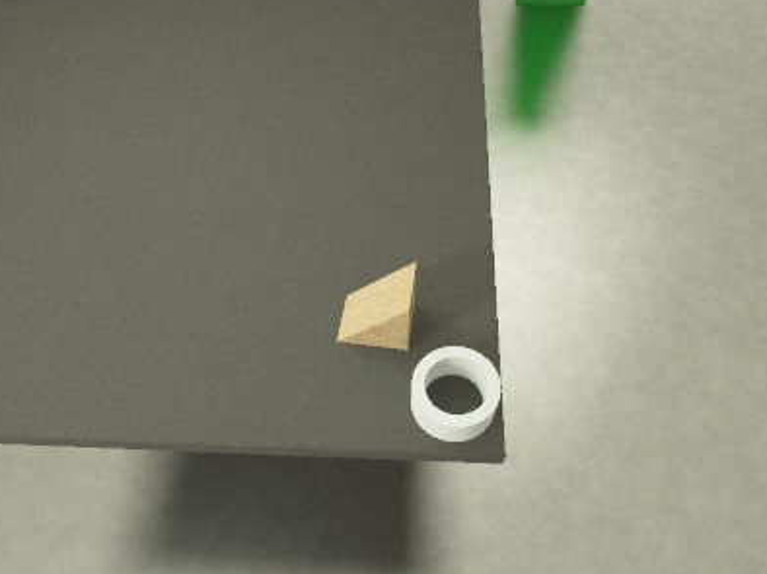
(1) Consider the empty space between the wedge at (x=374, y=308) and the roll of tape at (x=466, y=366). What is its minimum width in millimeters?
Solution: 40 mm.
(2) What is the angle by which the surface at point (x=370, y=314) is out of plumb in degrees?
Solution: 45°.
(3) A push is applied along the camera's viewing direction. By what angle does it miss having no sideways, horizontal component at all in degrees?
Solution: 35°.
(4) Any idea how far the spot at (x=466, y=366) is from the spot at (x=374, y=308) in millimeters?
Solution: 137 mm.
